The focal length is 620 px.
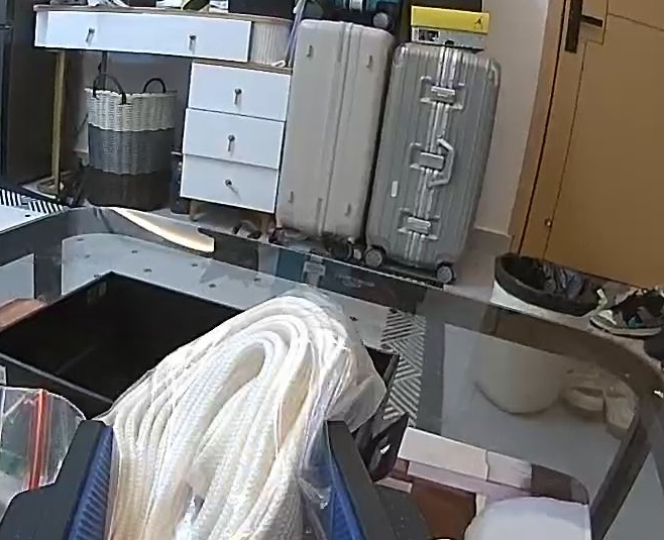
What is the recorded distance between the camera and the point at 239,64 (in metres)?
1.935

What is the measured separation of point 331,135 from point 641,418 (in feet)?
5.211

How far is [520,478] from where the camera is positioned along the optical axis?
1.173 ft

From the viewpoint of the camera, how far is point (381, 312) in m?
0.605

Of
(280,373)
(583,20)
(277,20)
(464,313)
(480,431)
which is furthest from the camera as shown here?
(583,20)

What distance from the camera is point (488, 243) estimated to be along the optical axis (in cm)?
241.3

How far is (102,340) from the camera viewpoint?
344mm

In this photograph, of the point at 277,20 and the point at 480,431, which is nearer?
the point at 480,431

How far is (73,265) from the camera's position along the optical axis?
1.841 ft

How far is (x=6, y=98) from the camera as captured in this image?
2.032 meters

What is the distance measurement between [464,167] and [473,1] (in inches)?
21.71

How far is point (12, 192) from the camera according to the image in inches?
84.16

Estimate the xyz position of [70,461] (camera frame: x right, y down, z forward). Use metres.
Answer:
(-0.044, 0.033, 0.096)

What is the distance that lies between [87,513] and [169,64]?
256.3cm

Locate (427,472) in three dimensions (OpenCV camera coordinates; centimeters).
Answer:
(5.9, 11.7, 34.9)

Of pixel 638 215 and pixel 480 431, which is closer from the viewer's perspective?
pixel 480 431

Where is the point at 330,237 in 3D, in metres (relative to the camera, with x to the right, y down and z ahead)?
(-0.004, -0.106, 2.062)

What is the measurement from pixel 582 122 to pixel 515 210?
17.79 inches

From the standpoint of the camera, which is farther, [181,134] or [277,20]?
[181,134]

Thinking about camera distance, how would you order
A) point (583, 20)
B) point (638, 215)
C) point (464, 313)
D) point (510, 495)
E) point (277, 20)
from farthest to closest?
point (638, 215) > point (583, 20) > point (277, 20) > point (464, 313) > point (510, 495)

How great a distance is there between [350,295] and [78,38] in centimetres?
183.5

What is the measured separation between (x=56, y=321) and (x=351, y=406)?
240mm

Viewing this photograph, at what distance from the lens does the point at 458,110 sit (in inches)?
72.25
